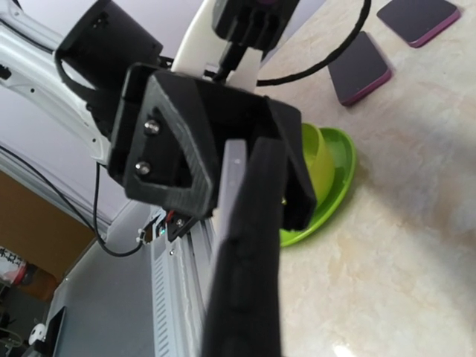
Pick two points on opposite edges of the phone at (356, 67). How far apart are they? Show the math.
Actual size ≈ 7.0 cm
Opposite edges: (333, 84), (379, 53)
Apparent size = √((379 - 333)² + (84 - 53)²) = 55 px
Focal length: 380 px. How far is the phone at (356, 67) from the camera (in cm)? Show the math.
Depth = focal length · actual size / apparent size = 380 · 7.0 / 55 = 48.4 cm
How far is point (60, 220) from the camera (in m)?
1.115
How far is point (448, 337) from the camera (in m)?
0.206
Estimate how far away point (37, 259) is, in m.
1.165
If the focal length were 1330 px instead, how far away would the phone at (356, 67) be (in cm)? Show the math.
Depth = focal length · actual size / apparent size = 1330 · 7.0 / 55 = 169.3 cm
